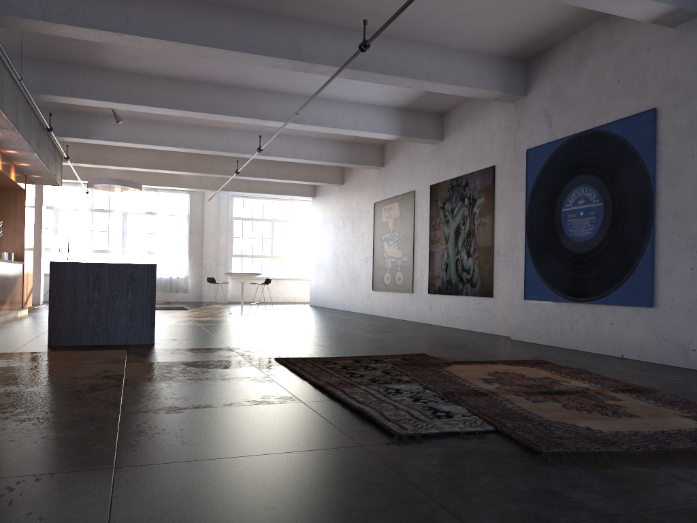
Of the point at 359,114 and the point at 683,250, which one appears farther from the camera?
the point at 359,114

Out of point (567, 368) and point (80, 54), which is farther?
point (80, 54)

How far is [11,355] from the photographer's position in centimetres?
596

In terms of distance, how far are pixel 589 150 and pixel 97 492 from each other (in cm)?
665

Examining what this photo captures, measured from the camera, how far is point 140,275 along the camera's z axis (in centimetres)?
720

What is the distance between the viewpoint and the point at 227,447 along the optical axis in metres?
2.85

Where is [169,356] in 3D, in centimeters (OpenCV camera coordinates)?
(-208, 83, 613)

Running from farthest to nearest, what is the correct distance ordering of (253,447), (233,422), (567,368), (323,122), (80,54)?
(323,122) > (80,54) > (567,368) > (233,422) > (253,447)

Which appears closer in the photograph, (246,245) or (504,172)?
(504,172)

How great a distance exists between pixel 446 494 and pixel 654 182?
5211 mm

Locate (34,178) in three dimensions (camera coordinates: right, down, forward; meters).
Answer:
(-6.74, -1.90, 11.95)

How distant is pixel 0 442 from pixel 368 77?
247 inches

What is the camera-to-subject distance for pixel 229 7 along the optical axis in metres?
7.03

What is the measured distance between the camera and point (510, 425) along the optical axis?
3220 millimetres

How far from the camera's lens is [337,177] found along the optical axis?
16645 millimetres

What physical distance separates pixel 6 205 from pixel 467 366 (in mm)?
10040

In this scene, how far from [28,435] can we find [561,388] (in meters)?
3.46

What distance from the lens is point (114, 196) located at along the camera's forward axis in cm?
1981

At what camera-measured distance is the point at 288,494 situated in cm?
224

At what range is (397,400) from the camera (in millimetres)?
4001

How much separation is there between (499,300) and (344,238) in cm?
772

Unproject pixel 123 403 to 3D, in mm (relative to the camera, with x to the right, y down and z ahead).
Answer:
(-1584, 814, 3811)

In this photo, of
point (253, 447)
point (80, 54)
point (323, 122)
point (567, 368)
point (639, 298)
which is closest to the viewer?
point (253, 447)
